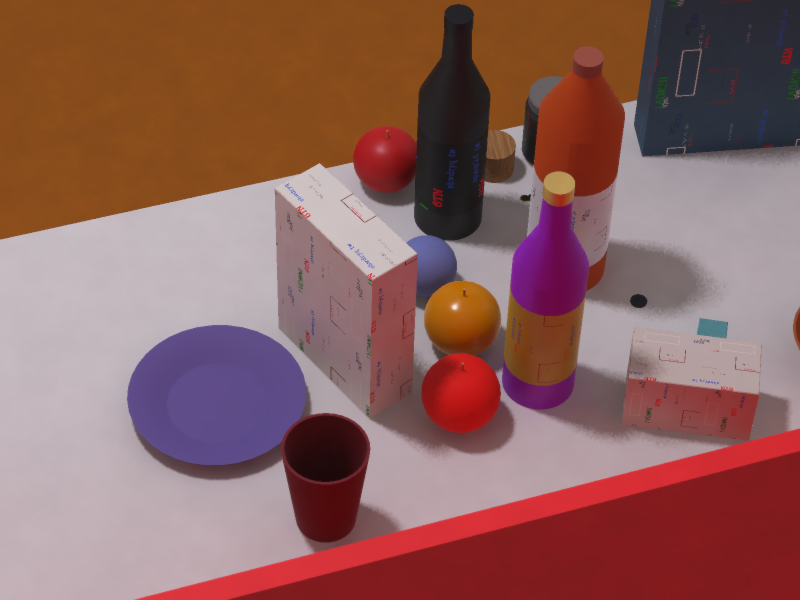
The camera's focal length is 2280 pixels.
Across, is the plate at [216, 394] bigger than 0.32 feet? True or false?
True.

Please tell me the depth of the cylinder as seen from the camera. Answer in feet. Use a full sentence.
The z-distance from the camera to the cylinder is 8.4 feet.

